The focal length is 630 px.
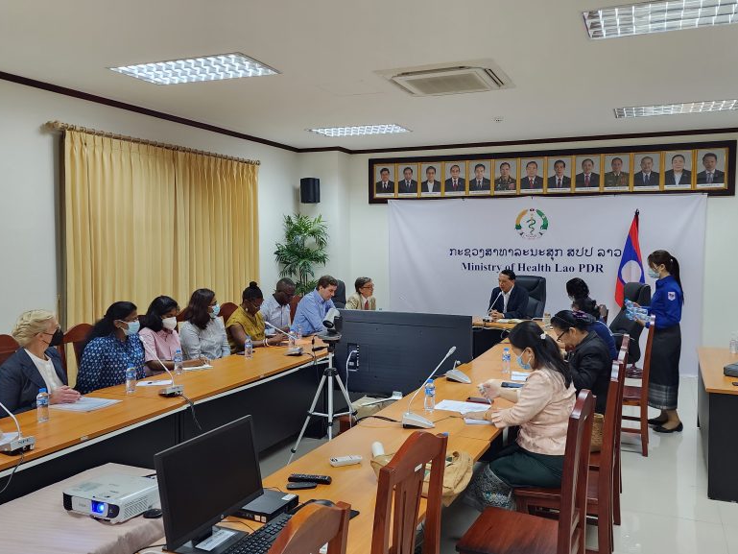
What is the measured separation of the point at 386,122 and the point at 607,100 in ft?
7.58

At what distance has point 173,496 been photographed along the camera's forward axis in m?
1.70

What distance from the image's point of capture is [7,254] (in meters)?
5.03

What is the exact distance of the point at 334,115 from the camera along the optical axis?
21.2 feet

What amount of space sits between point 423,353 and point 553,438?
3.24 ft

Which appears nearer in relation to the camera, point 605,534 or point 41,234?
point 605,534

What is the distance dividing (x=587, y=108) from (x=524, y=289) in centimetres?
209

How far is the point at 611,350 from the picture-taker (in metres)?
4.25

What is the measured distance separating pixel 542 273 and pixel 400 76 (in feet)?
13.4

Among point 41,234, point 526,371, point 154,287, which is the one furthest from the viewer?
point 154,287

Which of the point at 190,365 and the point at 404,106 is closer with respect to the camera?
the point at 190,365

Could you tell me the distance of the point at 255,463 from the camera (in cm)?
206

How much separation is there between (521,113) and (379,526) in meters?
5.51

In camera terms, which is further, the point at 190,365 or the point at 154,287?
the point at 154,287

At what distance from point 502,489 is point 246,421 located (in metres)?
1.41

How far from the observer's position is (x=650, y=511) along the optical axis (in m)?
3.67

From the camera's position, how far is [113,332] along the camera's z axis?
13.4 feet

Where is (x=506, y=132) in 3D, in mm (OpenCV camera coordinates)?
(1636, -1712, 7449)

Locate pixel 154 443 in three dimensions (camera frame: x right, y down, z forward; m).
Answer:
(-1.15, 0.89, 3.43)

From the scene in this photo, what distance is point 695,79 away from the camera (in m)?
4.94

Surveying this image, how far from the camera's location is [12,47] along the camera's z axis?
430cm

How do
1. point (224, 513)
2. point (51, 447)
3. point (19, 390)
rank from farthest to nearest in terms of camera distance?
1. point (19, 390)
2. point (51, 447)
3. point (224, 513)

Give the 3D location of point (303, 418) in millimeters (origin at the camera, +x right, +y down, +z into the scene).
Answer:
(-513, 1116, 5014)
